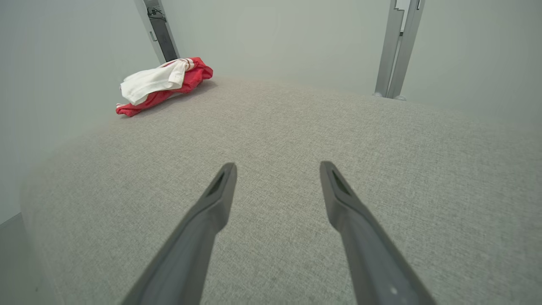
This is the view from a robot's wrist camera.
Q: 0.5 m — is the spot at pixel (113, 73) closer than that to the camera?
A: nope
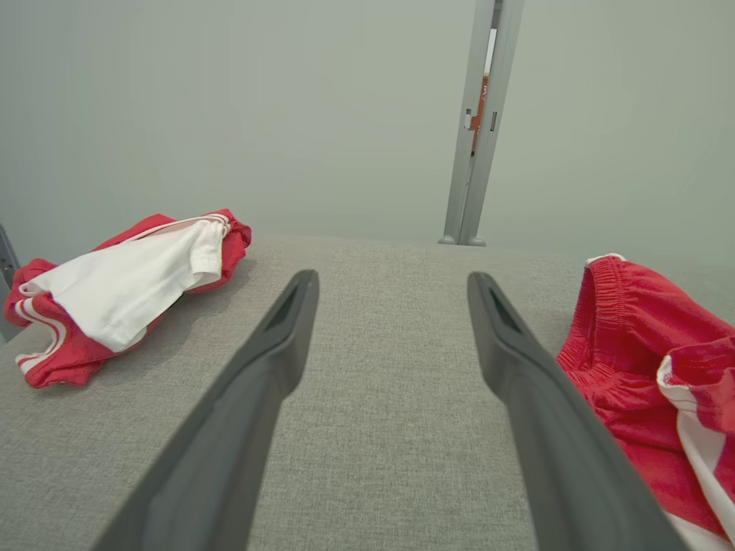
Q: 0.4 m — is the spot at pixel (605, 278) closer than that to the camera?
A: yep
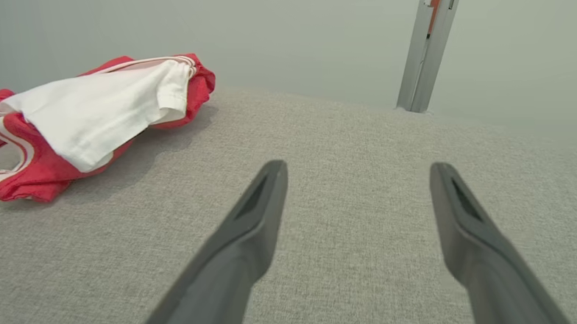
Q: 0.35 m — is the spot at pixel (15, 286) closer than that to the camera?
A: yep
